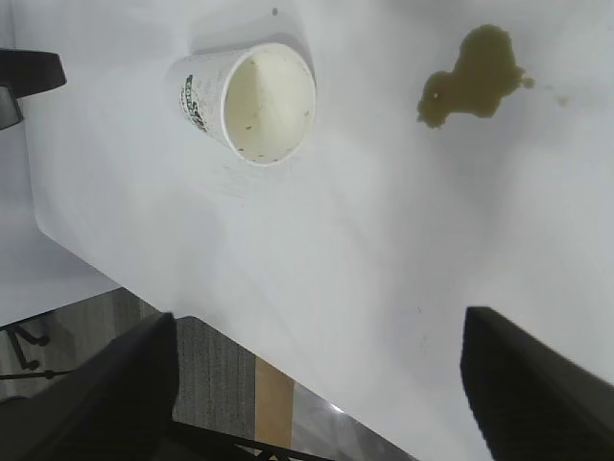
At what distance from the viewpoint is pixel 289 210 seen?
0.417 meters

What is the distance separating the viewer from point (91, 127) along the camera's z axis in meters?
0.598

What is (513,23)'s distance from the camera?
275mm

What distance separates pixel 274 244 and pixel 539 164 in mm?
227

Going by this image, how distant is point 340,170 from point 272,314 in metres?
0.155

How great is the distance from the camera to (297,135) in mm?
396

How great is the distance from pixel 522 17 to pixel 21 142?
0.725m

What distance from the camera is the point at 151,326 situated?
4.28 inches

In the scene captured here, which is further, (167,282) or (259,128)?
(167,282)

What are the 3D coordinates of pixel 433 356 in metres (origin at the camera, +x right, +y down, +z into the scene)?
(0.088, 0.098, 0.353)

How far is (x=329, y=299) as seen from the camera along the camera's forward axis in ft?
1.326

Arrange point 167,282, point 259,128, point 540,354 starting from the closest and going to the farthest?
point 540,354 < point 259,128 < point 167,282

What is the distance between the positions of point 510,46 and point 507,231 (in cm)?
10.8

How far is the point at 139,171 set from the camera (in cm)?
54.8

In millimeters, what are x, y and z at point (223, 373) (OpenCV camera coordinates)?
(-340, 599, 1930)

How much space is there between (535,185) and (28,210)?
0.792 metres

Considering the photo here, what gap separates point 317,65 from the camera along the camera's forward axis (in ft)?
1.211

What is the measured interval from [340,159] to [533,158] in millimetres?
139

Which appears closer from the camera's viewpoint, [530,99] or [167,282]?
[530,99]

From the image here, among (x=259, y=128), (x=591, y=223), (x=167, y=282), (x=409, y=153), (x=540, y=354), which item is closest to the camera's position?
(x=540, y=354)

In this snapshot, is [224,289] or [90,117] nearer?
[224,289]

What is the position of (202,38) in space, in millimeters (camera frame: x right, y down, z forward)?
(-97, -163, 446)

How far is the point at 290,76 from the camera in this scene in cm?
38.9
